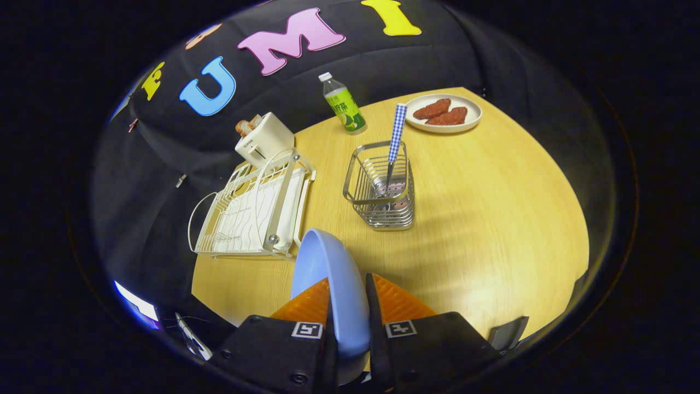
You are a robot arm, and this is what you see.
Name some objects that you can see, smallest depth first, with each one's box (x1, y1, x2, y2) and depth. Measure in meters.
blue checkered handle utensil: [386, 103, 407, 188]; 0.184 m
white plate: [405, 94, 482, 133]; 0.302 m
brown fried food: [425, 107, 467, 125]; 0.311 m
green tea bottle: [318, 72, 367, 135]; 0.342 m
brown fried food: [413, 98, 451, 119]; 0.352 m
white dish rack: [188, 148, 316, 261]; 0.433 m

